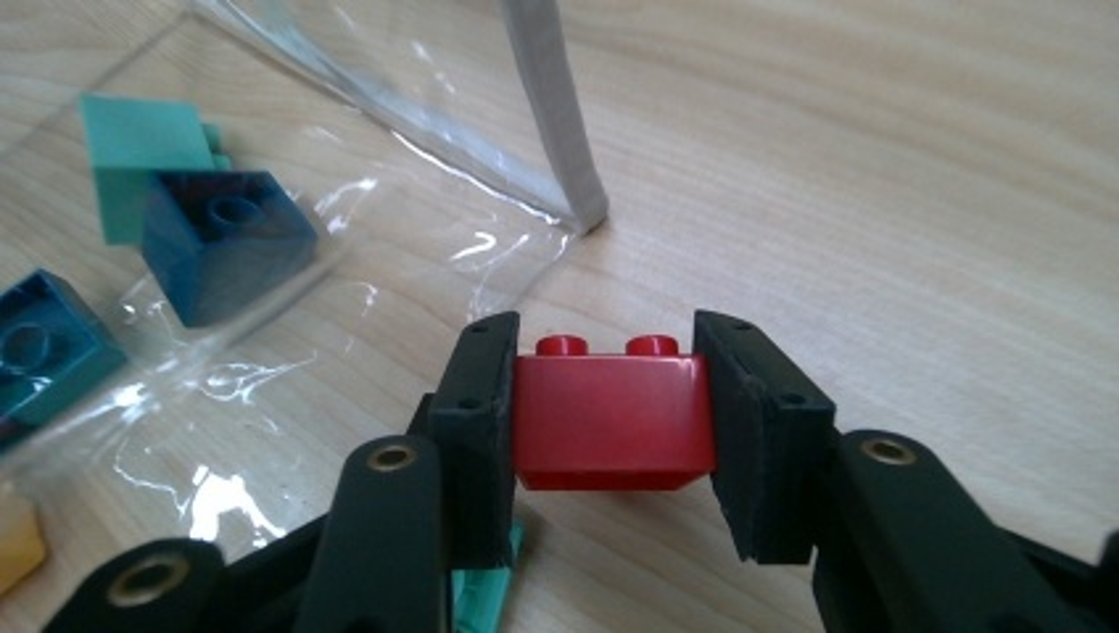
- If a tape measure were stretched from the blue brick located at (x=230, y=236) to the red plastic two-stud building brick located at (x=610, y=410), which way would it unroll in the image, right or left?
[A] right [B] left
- A
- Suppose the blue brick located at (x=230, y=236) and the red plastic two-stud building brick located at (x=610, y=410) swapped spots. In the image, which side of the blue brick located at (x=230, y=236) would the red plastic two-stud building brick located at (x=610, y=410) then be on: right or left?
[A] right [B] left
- B
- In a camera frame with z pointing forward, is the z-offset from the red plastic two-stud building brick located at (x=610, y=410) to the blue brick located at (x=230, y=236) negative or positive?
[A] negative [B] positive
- B
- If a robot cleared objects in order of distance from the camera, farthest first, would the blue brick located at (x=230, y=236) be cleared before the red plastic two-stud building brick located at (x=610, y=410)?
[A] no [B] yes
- B
